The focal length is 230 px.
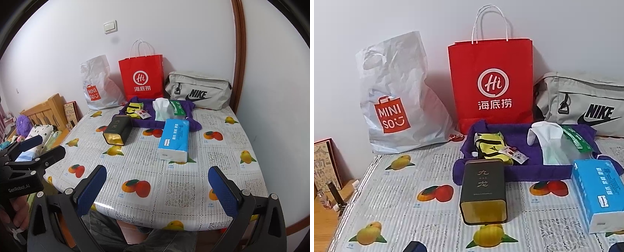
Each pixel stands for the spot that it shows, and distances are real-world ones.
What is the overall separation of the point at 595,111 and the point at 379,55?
604 mm

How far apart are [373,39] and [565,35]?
0.632 meters

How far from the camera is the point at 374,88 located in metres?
0.552

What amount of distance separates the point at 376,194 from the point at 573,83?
0.612m

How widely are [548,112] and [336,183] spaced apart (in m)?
0.869

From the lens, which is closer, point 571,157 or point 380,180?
point 571,157

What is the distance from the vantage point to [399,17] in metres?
0.666

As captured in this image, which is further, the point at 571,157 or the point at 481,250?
the point at 571,157

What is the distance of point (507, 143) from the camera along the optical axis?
62.4 cm

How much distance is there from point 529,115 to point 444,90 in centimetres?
29.6

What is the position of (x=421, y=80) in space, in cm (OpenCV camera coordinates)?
(-12.3, -12.1, 57.5)

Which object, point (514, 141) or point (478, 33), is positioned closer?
point (514, 141)

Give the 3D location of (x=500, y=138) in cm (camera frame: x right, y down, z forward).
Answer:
(8.1, 3.2, 58.1)

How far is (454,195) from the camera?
0.469 m

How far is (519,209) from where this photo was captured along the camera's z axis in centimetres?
40.8

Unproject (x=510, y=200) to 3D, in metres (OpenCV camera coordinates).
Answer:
(0.081, 0.148, 0.432)

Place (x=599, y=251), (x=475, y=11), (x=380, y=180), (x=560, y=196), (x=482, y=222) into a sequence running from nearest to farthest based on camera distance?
(x=599, y=251) → (x=482, y=222) → (x=560, y=196) → (x=380, y=180) → (x=475, y=11)

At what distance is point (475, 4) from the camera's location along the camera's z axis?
65.2 centimetres

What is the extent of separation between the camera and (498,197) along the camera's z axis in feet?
1.182

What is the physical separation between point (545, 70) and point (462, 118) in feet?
1.052

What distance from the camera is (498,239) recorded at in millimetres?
352

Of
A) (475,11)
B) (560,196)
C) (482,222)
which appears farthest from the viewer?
(475,11)

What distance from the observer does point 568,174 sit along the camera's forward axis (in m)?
0.458
